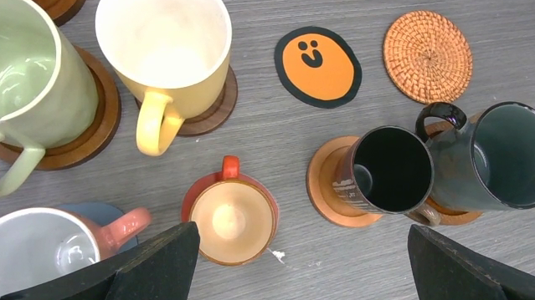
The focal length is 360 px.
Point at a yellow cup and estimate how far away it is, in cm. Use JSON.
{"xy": [162, 22], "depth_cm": 25.7}
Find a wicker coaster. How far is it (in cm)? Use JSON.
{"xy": [425, 47], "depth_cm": 39.1}
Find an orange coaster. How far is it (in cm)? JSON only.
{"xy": [336, 211], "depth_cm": 34.1}
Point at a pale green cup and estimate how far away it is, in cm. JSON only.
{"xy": [23, 83], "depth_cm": 28.1}
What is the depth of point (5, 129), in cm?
22.0
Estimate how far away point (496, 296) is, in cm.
8.0
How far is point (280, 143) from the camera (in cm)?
34.4
